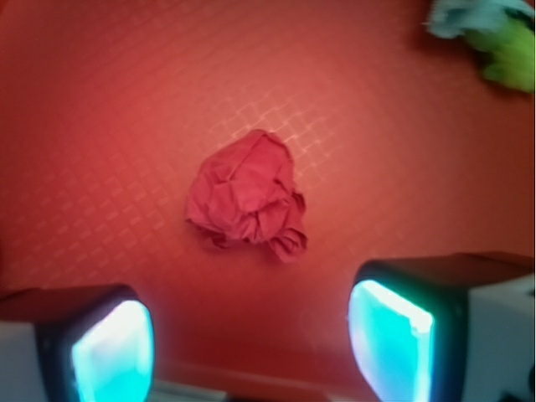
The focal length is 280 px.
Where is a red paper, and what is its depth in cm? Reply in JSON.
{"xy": [244, 198], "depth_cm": 9.4}
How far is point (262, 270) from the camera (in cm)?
13.4
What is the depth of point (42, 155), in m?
0.13
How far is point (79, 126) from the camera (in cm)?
12.9
